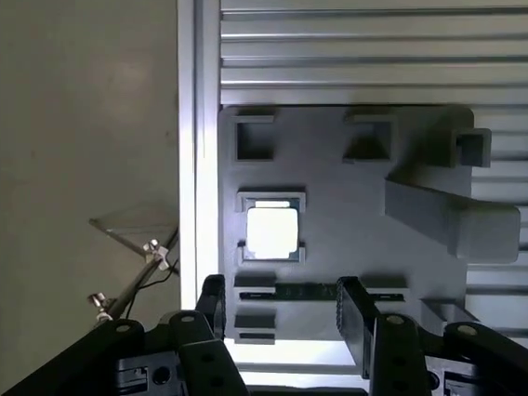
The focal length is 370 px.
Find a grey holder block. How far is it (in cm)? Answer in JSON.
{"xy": [479, 232], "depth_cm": 17.5}
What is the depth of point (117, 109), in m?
1.11
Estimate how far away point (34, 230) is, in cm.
114.1
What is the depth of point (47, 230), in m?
1.14
